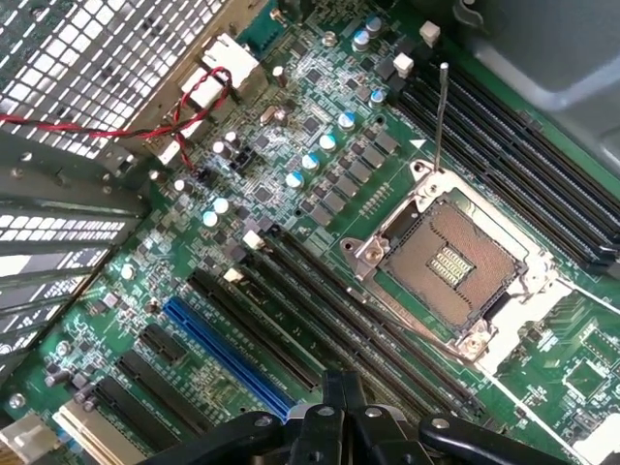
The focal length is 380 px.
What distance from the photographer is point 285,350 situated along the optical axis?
0.669 feet

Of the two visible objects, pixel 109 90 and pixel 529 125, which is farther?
pixel 529 125

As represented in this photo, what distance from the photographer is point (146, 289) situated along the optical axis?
216mm

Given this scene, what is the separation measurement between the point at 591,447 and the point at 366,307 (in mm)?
109

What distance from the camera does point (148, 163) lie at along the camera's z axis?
21.0cm

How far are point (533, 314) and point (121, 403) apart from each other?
0.22 meters

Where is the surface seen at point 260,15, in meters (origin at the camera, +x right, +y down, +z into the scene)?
(-0.026, -0.116, 0.198)

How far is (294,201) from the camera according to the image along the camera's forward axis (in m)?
0.21

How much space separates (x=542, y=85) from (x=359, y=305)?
0.14 m

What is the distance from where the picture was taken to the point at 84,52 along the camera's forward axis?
131 millimetres

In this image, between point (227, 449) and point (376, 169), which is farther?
point (376, 169)

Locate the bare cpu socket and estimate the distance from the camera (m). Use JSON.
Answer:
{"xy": [451, 261], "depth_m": 0.204}

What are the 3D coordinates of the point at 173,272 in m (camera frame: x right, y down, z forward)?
(-0.076, 0.020, 0.214)

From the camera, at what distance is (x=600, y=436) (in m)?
0.15

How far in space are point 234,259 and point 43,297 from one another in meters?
0.10

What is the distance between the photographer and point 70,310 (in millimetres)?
218

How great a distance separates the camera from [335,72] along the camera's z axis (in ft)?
0.68

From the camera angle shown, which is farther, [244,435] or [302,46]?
[302,46]
